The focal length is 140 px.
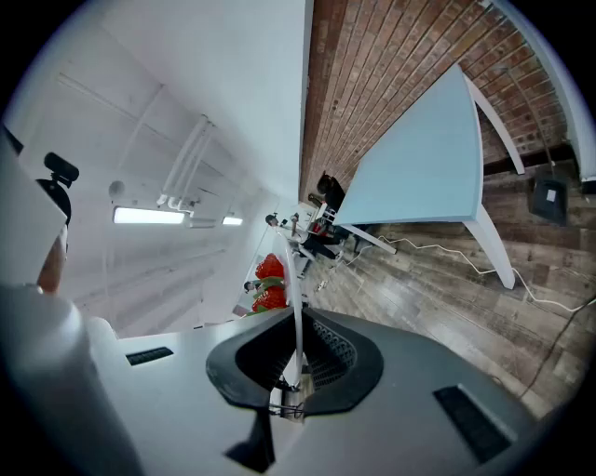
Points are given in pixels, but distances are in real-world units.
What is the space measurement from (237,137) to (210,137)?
0.415 meters

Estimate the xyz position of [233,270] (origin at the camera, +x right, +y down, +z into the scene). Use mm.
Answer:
(-2557, 1239, 5112)

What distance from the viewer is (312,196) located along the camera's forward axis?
3488 mm

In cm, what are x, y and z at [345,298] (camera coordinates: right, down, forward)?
(65.5, 86.0, 184.5)

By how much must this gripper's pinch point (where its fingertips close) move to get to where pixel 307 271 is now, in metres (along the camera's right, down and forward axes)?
(0.308, 1.078, 4.526)

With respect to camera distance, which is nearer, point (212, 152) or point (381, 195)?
point (381, 195)

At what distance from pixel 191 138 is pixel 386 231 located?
282.9 cm

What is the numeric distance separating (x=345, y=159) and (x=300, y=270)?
159.49 inches

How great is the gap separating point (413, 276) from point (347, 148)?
1.386 meters

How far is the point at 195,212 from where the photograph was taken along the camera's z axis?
2.232 m

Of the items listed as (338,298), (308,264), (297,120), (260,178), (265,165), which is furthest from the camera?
(308,264)

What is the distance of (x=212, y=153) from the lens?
7.260 feet

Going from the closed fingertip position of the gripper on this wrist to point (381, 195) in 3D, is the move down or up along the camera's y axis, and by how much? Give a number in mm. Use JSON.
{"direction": "up", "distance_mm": 269}

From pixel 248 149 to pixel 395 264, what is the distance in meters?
2.666

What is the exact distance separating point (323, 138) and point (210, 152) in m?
2.179

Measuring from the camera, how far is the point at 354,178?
1254 mm

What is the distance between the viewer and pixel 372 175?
831 mm

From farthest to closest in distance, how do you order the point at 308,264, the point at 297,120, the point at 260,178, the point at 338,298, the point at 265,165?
the point at 308,264, the point at 260,178, the point at 265,165, the point at 338,298, the point at 297,120

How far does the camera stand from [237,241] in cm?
509.7

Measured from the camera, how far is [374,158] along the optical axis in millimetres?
910

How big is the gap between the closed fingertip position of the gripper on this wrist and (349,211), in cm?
100.8

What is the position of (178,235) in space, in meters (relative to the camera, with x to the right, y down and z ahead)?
(-2.603, -0.060, 2.483)

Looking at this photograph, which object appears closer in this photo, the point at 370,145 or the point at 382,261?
the point at 370,145

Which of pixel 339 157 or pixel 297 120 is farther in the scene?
pixel 339 157

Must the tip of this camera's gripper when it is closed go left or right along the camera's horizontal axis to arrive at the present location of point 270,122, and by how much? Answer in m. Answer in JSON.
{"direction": "left", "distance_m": 0.282}

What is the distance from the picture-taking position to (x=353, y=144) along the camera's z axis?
3.888 feet

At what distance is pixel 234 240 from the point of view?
5.096 meters
